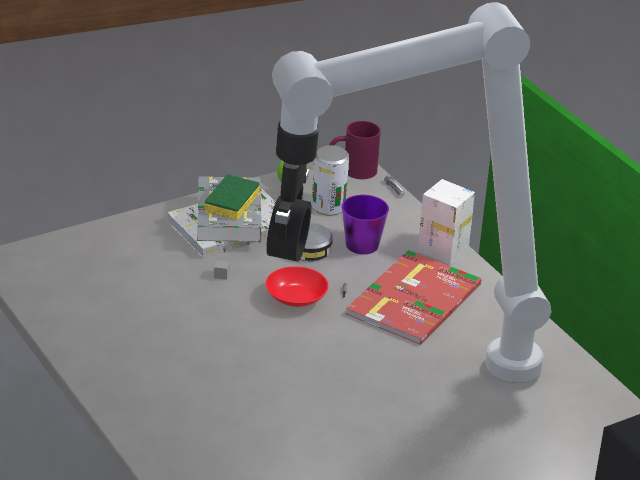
how far away is the can at pixel (330, 180) from the camera in this shot
(A) 12.0 feet
(B) 3.9 feet
(C) 6.8 feet
Answer: A
Estimate the real-world distance between the box at pixel (446, 221) and the block at pixel (221, 269).
(A) 4.3 feet
(B) 2.4 feet
(C) 1.4 feet
(D) 7.6 feet
Answer: C
Quick one: depth of the box at pixel (446, 221)?
(A) 25.1 feet
(B) 17.1 feet
(C) 11.6 feet
Answer: C
Relative to the camera, is the spot at (258, 157) farther off than the block at pixel (221, 269)?
(A) No
(B) Yes
Answer: B
Range to the spot at (254, 139)?
(A) 18.4 feet
(B) 11.5 feet
(C) 7.1 feet
(D) 29.6 feet
Answer: A
Compute the depth of the spot at (507, 141) in camera coordinates.
(A) 6.7 feet
(B) 9.9 feet
(C) 4.6 feet
Answer: B
Which is at a greater distance from the camera, the spot at (389, 315) or the spot at (411, 184)?
(A) the spot at (389, 315)
(B) the spot at (411, 184)
Answer: B
